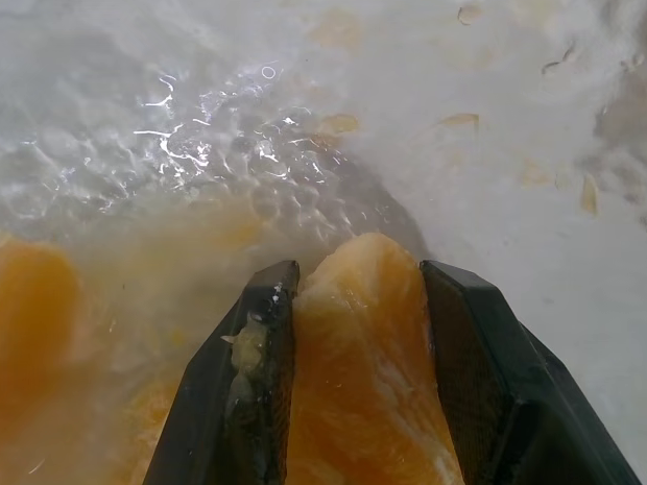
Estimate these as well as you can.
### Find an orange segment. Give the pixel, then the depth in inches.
[367, 367], 3.3in

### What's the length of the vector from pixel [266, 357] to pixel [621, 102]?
5.7in

